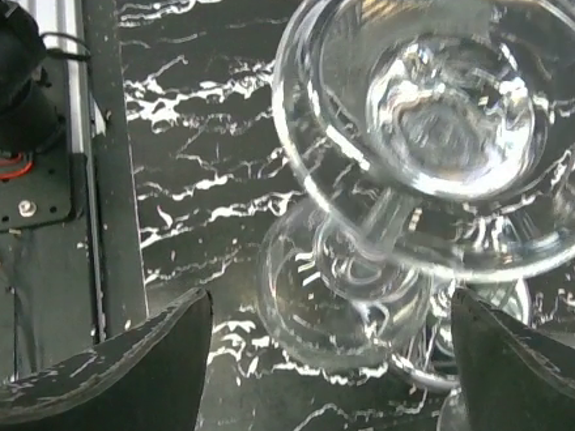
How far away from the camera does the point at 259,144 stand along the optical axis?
1.656 feet

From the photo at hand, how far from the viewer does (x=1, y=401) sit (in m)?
0.07

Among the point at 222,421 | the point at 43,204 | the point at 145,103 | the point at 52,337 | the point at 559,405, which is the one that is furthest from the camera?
the point at 145,103

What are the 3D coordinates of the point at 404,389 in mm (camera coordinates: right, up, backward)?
(94, -140, -398)

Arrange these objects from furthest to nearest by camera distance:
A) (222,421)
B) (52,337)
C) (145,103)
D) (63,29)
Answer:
(63,29)
(145,103)
(52,337)
(222,421)

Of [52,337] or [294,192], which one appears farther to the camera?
[294,192]

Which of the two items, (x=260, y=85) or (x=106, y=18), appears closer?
(x=260, y=85)

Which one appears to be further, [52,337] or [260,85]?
[260,85]

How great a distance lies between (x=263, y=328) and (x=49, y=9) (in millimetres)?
428

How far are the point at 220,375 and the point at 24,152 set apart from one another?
271 mm

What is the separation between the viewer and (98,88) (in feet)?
1.80

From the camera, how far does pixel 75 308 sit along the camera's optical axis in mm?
438

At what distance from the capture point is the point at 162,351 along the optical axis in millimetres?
107

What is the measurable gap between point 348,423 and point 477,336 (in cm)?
30.4

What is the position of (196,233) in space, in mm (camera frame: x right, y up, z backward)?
(-80, -16, -466)

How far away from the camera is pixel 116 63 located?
0.56 meters

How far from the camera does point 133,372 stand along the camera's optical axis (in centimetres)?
9.3

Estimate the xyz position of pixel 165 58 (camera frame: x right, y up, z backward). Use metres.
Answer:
(-0.126, 0.164, -0.556)

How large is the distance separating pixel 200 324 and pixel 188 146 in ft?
1.27

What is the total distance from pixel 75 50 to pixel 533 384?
1.914 feet

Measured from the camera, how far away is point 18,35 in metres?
0.41

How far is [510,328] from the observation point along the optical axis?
10.3cm

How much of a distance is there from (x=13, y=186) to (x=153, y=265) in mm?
150
